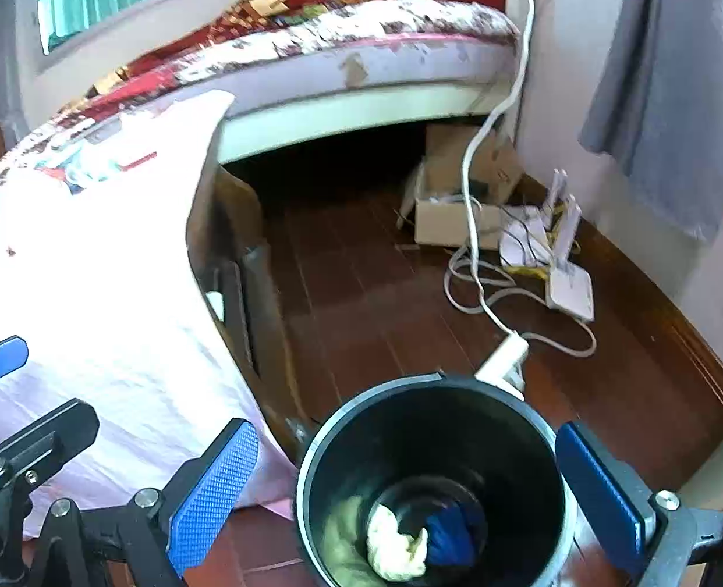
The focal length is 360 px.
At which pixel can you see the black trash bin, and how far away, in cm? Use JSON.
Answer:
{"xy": [431, 505], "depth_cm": 44.5}

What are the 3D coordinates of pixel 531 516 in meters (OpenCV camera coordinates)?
(0.173, 0.234, 0.290)

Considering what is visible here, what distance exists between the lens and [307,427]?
18.39 inches

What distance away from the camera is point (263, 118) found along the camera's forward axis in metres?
0.681

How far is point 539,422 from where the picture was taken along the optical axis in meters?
0.276

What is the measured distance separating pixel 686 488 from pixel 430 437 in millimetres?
466

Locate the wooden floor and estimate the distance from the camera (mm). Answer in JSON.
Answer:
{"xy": [355, 290], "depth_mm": 766}

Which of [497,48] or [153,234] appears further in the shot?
[497,48]

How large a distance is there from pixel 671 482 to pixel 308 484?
1.963 feet

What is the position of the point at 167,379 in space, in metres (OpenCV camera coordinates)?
(-0.143, 0.059, 0.228)

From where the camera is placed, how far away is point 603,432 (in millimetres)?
468

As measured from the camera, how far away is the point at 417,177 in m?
0.891

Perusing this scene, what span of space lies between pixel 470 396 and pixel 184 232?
0.278 m

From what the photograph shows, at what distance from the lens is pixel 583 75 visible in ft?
1.920

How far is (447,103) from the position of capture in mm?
780

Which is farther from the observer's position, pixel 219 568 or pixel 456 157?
pixel 456 157

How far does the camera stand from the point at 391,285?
76.4 centimetres

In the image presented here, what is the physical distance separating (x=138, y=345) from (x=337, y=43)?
0.692 metres

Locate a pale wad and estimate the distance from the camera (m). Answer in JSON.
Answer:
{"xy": [396, 548], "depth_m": 0.351}

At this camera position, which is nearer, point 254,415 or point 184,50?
point 254,415
